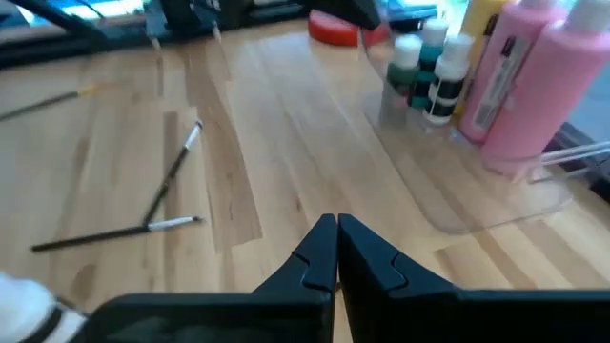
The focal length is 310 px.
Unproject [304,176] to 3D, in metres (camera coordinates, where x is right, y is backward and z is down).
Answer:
(-0.006, -0.329, 0.004)

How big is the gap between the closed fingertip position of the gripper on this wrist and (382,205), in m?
0.202

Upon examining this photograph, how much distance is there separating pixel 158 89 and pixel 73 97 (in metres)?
0.124

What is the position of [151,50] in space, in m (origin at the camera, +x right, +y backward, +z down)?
(-0.284, -0.542, -0.220)

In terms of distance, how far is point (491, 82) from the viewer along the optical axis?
306mm

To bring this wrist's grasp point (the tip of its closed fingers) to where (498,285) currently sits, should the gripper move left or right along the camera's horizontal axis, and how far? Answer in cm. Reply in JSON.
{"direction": "right", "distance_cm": 14.2}

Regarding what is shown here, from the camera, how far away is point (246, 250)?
274 mm

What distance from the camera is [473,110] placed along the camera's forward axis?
340 mm

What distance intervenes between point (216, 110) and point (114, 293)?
9.79 inches

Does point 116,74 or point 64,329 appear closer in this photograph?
point 64,329

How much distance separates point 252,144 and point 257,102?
86 millimetres

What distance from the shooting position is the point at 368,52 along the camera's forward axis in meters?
0.508

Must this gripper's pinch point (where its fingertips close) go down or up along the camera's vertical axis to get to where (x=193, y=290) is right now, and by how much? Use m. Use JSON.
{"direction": "down", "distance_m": 0.078}

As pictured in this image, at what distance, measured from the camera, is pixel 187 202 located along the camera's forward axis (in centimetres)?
31.2

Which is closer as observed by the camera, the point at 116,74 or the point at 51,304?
the point at 51,304

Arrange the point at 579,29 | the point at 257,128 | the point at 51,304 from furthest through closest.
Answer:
1. the point at 257,128
2. the point at 579,29
3. the point at 51,304

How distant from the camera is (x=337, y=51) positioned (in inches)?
20.12

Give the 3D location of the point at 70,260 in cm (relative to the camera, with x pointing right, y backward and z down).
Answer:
(-21.6, -27.2, 7.8)

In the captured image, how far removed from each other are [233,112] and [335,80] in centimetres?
15.8

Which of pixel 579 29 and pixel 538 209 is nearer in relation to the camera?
pixel 579 29

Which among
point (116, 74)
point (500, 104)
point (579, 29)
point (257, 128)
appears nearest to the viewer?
point (579, 29)

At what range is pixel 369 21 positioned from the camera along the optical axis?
0.873 ft

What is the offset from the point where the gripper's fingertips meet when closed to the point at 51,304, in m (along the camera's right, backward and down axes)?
(-0.168, -0.075, 0.061)

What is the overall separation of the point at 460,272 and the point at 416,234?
0.047 m

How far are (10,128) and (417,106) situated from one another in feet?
1.773

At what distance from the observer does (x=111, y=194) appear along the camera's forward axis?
0.322 meters

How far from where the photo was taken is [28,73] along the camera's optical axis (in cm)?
49.9
